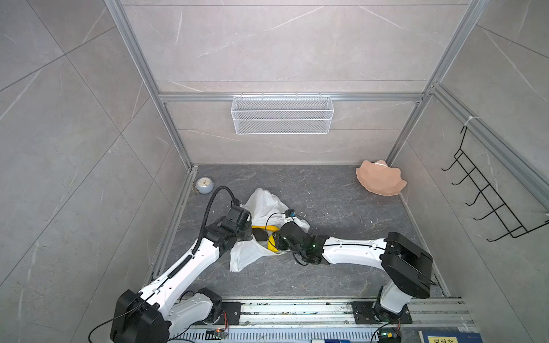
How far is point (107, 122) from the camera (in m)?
0.700
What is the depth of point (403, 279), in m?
0.449
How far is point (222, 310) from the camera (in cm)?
75.1
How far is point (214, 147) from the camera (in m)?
1.165
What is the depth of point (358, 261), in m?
0.539
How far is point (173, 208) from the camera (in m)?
1.101
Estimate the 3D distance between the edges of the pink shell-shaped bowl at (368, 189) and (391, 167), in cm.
19.4
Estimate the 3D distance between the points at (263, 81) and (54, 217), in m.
0.808
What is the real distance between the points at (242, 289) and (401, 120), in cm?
107.3
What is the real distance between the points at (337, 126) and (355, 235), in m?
0.548
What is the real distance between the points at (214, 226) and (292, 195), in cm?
56.9
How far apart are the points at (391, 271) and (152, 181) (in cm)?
95.4
